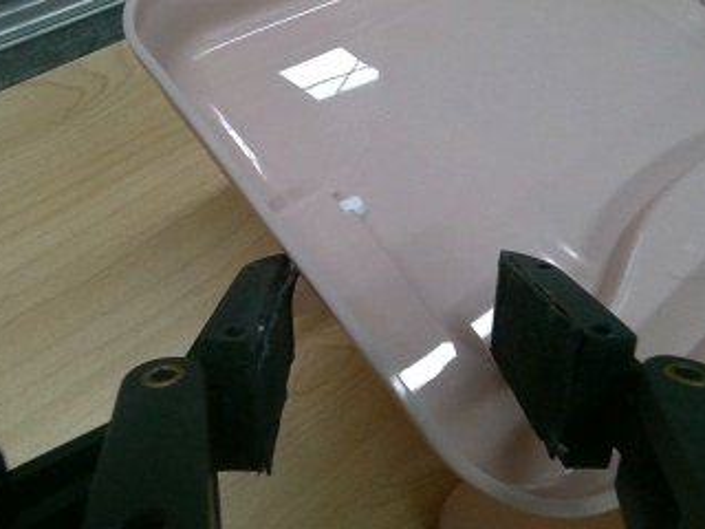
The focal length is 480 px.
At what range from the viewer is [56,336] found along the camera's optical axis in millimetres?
180

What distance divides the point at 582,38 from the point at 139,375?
17.2cm

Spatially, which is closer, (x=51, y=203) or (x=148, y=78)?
(x=51, y=203)

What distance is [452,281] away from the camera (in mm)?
104

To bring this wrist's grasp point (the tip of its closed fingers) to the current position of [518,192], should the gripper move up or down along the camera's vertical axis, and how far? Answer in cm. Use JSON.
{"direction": "up", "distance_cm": 2.5}

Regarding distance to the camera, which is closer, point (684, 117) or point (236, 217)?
point (684, 117)

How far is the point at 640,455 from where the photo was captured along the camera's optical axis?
64 millimetres

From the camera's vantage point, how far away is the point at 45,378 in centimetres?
17.5

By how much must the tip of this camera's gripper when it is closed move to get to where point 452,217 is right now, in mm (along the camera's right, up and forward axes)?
(15, 18, 3)

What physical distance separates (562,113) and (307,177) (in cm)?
8.4

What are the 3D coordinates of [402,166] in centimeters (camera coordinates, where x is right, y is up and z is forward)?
(1.4, 2.7, 13.3)

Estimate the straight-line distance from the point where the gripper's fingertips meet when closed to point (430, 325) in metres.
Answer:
0.01

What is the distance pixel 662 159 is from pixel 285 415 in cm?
15.4

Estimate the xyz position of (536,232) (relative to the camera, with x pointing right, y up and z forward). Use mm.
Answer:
(45, 8, 118)

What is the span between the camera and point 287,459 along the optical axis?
7.15 inches

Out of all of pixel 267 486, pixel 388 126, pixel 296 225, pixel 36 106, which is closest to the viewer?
pixel 296 225

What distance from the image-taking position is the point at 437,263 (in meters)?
0.11

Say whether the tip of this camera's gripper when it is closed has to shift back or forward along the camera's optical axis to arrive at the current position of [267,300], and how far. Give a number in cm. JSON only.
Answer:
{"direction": "back", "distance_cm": 3.1}

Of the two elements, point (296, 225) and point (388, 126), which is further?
point (388, 126)

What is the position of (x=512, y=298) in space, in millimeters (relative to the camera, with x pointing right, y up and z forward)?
(28, -6, 85)

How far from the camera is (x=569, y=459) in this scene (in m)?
0.07

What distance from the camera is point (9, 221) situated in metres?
0.19

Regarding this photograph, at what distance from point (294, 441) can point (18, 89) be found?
196 millimetres

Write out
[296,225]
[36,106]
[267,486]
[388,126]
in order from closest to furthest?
[296,225] → [388,126] → [267,486] → [36,106]

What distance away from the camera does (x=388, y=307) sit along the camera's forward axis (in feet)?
0.34

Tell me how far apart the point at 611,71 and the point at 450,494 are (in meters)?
0.17

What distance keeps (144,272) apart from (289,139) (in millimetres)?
101
